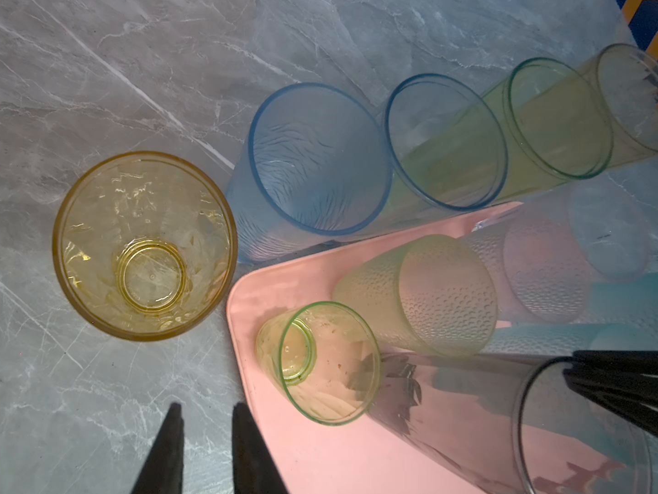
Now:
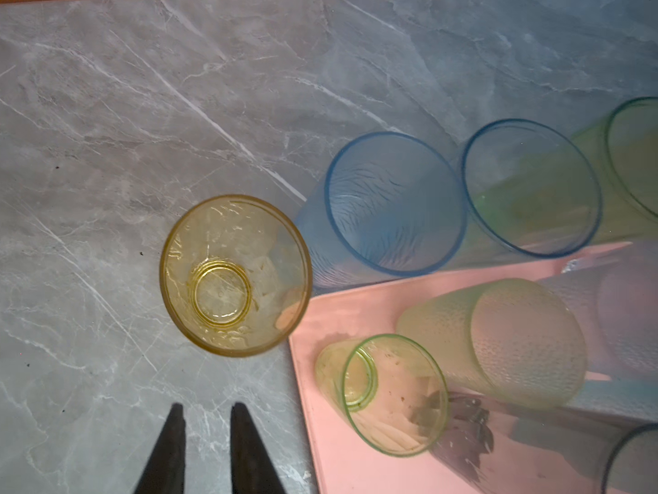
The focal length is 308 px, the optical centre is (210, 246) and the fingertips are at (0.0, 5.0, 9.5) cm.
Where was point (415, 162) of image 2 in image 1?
[342, 120]
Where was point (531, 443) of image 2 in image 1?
[454, 390]
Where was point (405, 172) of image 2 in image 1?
[333, 132]
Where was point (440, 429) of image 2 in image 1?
[374, 391]
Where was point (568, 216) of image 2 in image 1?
[480, 171]
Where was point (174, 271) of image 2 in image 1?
[85, 252]
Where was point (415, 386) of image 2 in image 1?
[351, 352]
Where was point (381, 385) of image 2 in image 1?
[320, 355]
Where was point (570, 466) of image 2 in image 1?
[488, 407]
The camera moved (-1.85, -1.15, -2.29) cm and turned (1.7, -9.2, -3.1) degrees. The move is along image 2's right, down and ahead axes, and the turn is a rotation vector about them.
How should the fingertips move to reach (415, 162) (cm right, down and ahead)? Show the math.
Match in image 1: (342, 120)
Lens distortion: small
Corrected for the turn = (342, 120) rotated by (-1.7, 9.2, 3.1) degrees = (411, 129)
Parallax in y = 129 - 162 = -33 px
Pixels from centre = 129 - 246 = -117 px
Depth = (focal length * move down - pixels from centre * move ahead) / parallax = (308 * (-1.15) - (-117) * (-2.29)) / (-33) = (-354.2 - 267.93) / (-33) = -622.13 / (-33) = 18.9 cm
Right of the camera ≈ 12.6 cm
Down from the camera ≈ -4.8 cm
From the fingertips = (right, down, depth) - fingertips = (12.6, -4.8, 18.9) - (0.0, 5.0, 9.5) = (12.6, -9.8, 9.4) cm
Between the fingers? no
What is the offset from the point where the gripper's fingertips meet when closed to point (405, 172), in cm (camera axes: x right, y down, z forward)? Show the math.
Match in image 1: (333, 132)
Lens distortion: small
Corrected for the turn = (333, 132) rotated by (-1.7, 9.2, 3.1) degrees = (400, 142)
Parallax in y = 142 - 172 = -30 px
Pixels from centre = 142 - 246 = -104 px
Depth = (focal length * move down - pixels from centre * move ahead) / parallax = (308 * (-1.15) - (-104) * (-2.29)) / (-30) = (-354.2 - 238.16) / (-30) = -592.36 / (-30) = 19.7 cm
Right of the camera ≈ 12.5 cm
Down from the camera ≈ -4.4 cm
From the fingertips = (right, down, depth) - fingertips = (12.5, -4.4, 19.7) - (0.0, 5.0, 9.5) = (12.5, -9.4, 10.2) cm
Between the fingers? no
